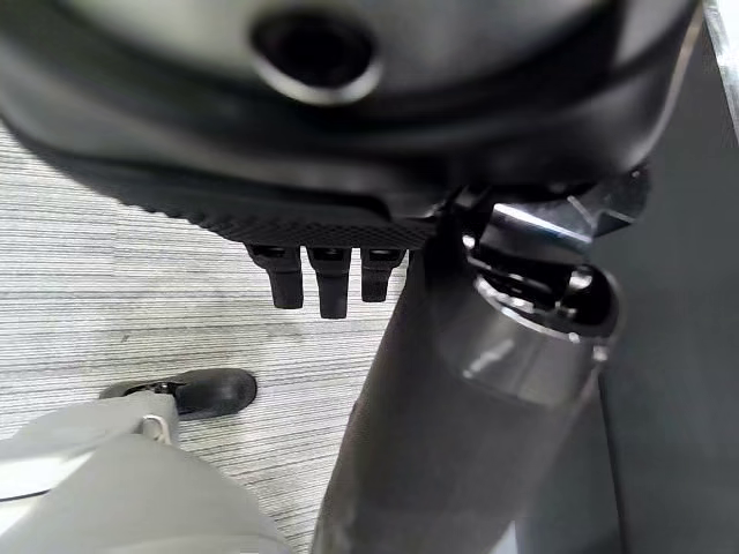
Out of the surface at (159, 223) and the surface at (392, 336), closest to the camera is the surface at (392, 336).
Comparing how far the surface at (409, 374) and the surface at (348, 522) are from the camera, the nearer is the surface at (409, 374).
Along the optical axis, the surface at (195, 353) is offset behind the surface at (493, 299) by 19.5 inches.
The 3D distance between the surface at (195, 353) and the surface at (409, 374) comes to 22.8 inches.
